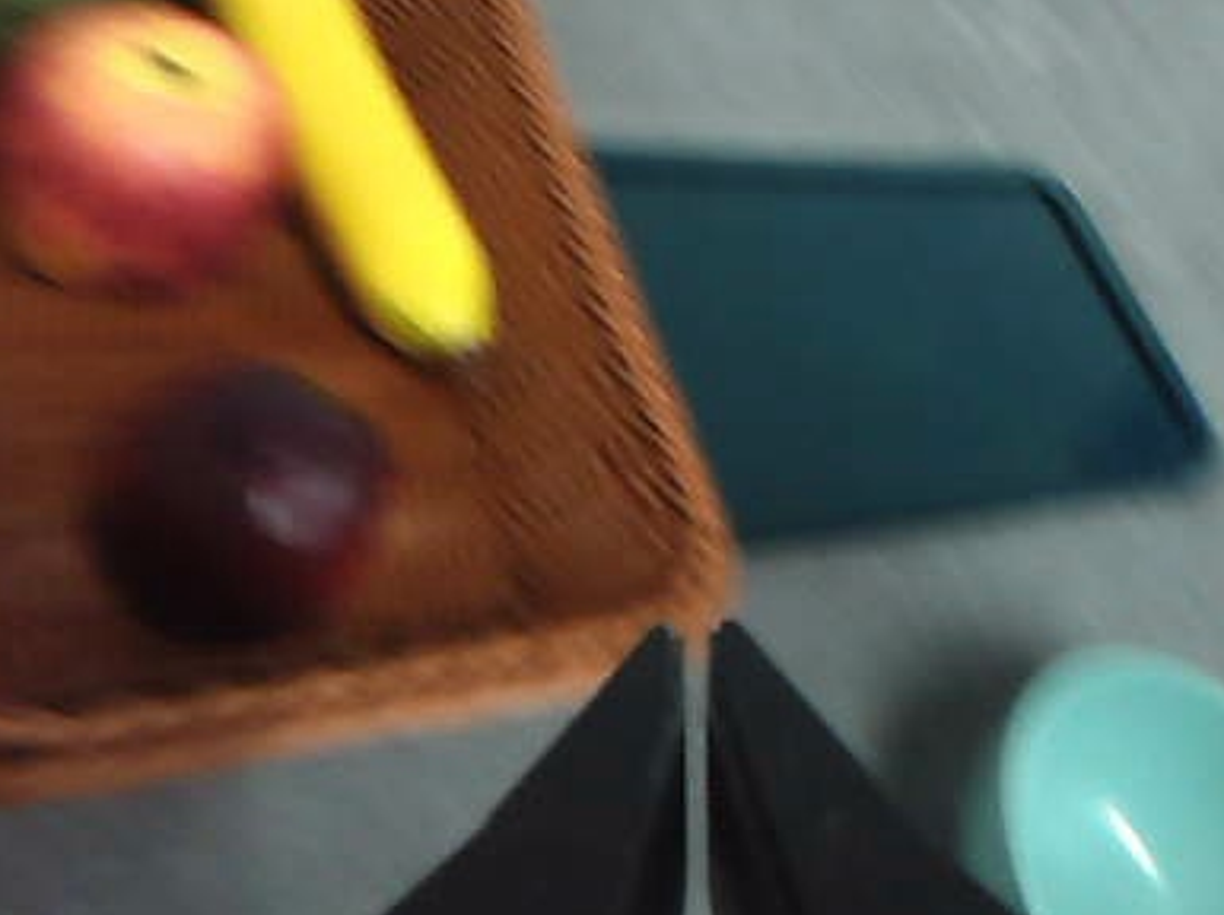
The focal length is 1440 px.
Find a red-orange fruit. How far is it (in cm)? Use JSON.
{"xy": [131, 141], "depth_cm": 34.1}
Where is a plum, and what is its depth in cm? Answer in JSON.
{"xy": [246, 500], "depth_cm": 30.5}
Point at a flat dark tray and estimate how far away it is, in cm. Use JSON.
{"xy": [879, 341], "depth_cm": 52.2}
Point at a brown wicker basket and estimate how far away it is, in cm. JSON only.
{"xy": [612, 513], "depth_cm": 37.3}
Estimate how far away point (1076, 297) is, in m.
0.593
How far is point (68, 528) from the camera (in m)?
0.343
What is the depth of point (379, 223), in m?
0.393
